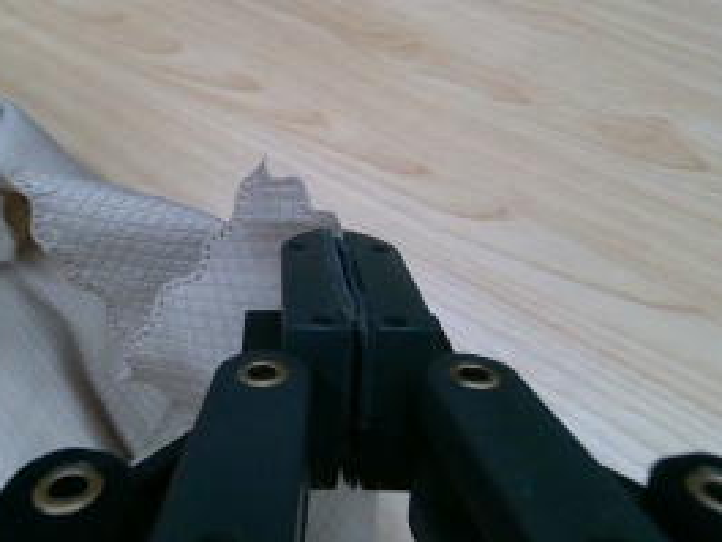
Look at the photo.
> distance from the cloth near (118, 262) to the spot at pixel (110, 39)? (in millimeters) Number only.
179
> distance from the spot at pixel (339, 268) to the spot at pixel (434, 279)? (in millimeters) Number only.
108
> distance from the spot at pixel (516, 80) to the spot at pixel (265, 328)? (in millimeters) Number only.
208
> distance from the spot at pixel (578, 434) to the spot at pixel (113, 34)? (in millimeters) Number only.
262
> Which has more distance from the camera: the cloth near (118, 262) or the spot at pixel (339, 268)?
cloth near (118, 262)
> Out of the spot at pixel (113, 34) and the spot at pixel (578, 434), which is closer in?
spot at pixel (578, 434)
> At what distance from the camera does the spot at pixel (265, 328) appear? (in millimeters) Number only.
88
